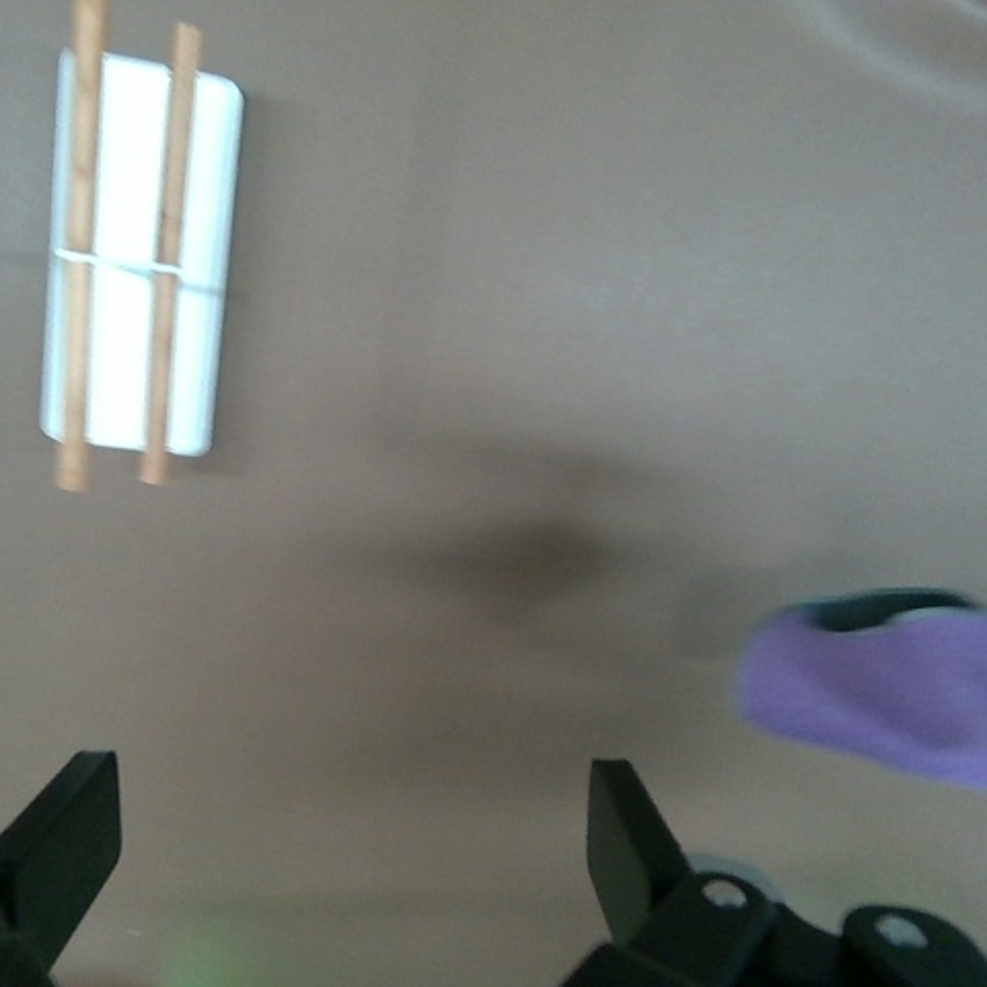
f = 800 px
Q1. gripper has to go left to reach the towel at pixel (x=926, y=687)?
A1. No

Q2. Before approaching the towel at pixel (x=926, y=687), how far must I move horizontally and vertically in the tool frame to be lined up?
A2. Right 248 mm; down 40 mm

